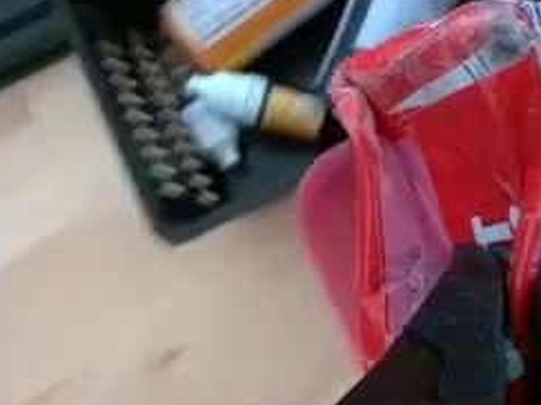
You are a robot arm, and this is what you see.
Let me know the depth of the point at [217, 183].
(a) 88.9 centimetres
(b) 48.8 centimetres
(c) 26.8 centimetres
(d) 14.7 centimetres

c

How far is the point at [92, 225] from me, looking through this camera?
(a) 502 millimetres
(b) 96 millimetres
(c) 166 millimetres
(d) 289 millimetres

d

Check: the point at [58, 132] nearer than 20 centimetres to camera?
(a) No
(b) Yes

a

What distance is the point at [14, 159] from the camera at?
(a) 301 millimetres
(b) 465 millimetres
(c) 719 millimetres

a

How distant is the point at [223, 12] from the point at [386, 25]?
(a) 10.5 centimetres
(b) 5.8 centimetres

b

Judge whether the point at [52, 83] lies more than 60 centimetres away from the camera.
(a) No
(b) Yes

a

